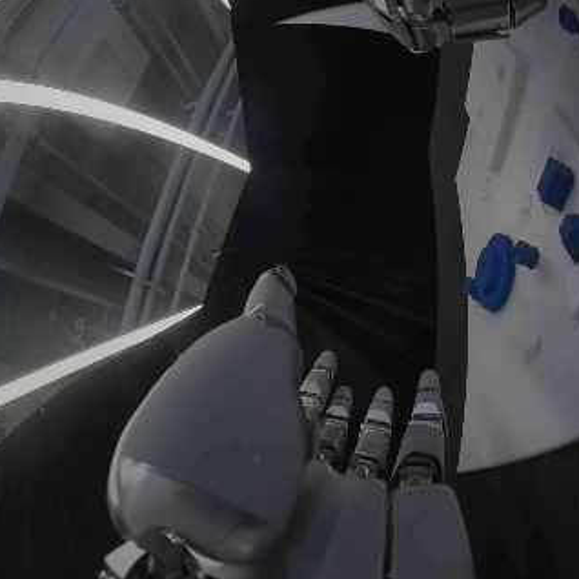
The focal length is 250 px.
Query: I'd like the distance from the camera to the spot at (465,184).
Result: 24cm.
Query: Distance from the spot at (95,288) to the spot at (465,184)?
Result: 247cm.
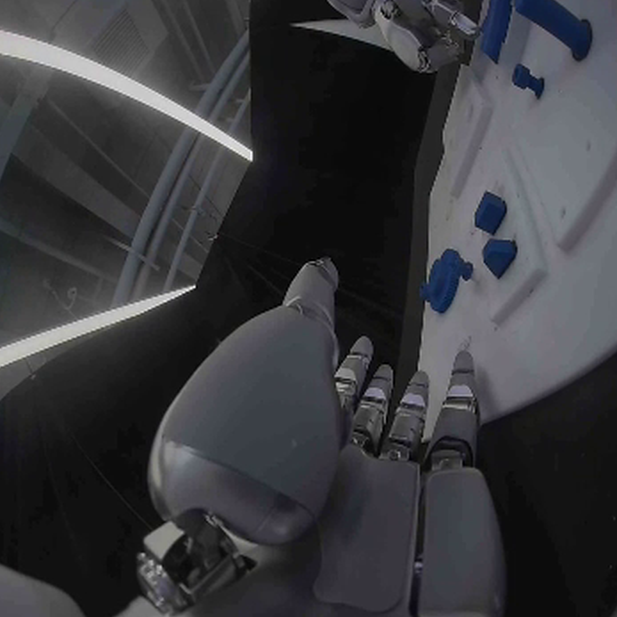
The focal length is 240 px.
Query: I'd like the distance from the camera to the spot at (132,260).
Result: 171cm.
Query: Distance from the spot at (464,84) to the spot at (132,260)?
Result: 228cm.
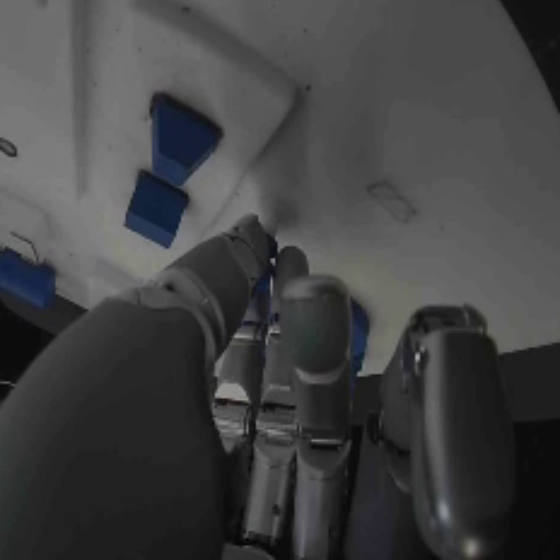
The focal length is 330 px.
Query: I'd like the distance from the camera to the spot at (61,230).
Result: 20cm.
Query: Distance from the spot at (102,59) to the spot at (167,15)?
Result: 3cm.
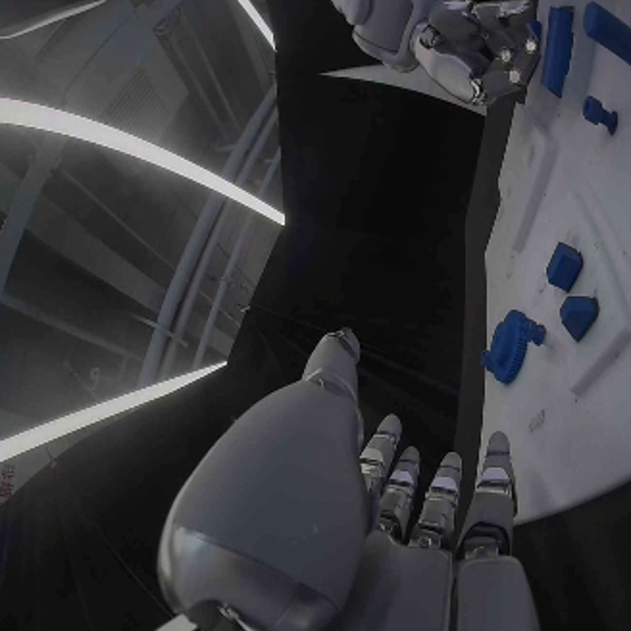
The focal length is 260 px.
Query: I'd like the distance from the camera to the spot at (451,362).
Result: 102cm.
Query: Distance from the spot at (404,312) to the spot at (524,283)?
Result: 112cm.
